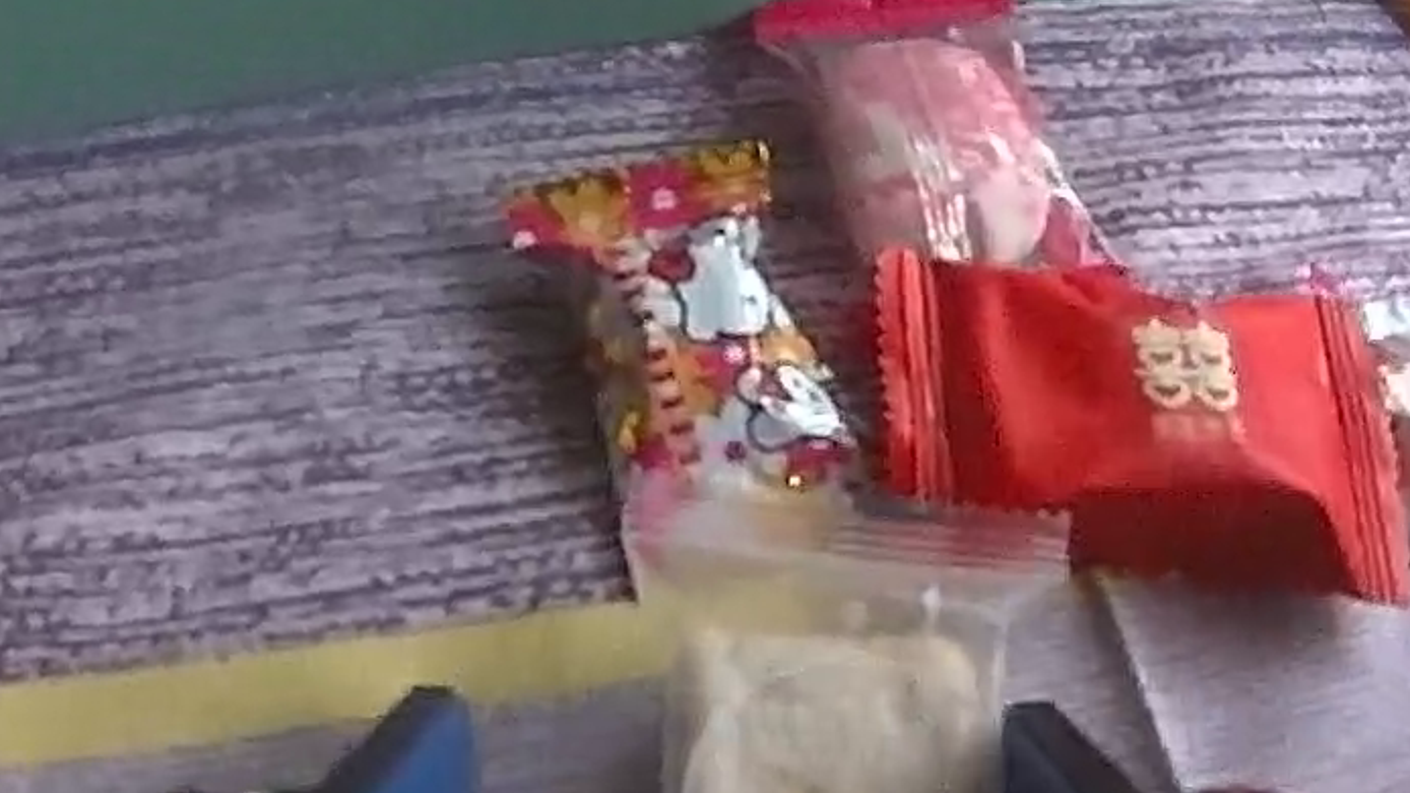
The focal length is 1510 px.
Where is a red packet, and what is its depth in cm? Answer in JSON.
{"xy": [1211, 440], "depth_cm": 17.8}
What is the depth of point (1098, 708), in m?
0.178
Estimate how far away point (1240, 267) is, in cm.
21.9
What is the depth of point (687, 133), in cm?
22.0
